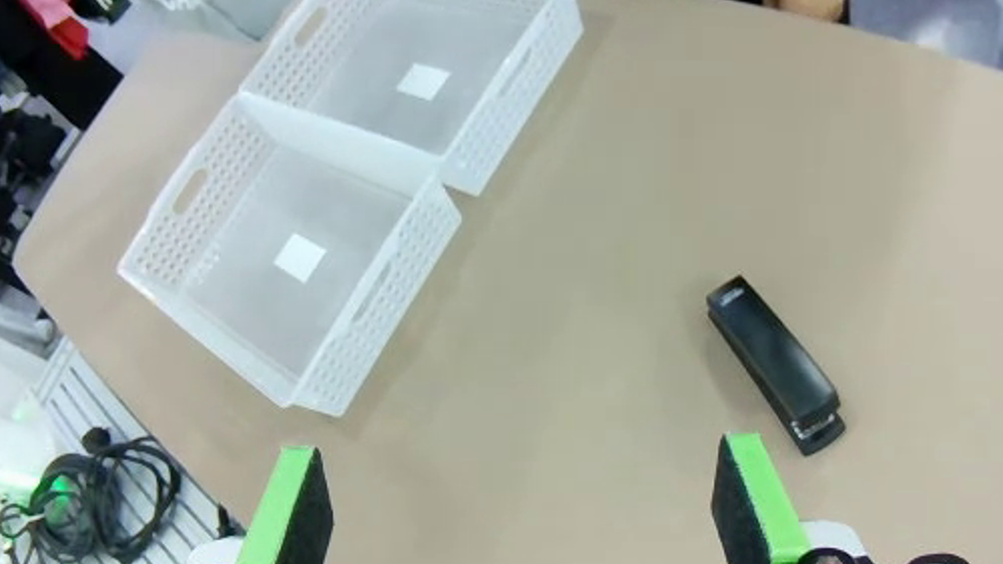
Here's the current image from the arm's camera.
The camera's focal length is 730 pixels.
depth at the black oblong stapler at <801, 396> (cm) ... 38.3
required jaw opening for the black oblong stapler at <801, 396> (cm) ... 3.3
